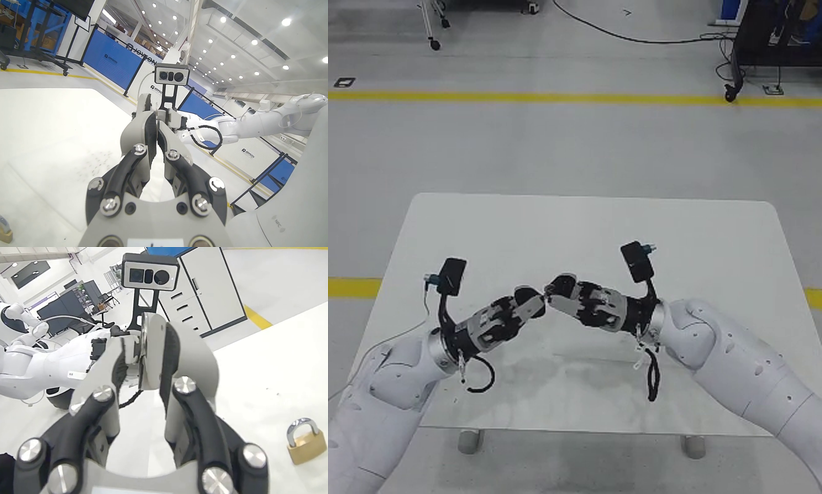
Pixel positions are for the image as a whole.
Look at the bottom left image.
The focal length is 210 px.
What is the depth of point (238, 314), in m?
2.133
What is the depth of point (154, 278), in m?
0.241
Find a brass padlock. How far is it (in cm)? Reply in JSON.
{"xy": [307, 444], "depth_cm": 23.8}
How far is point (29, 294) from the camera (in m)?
5.725
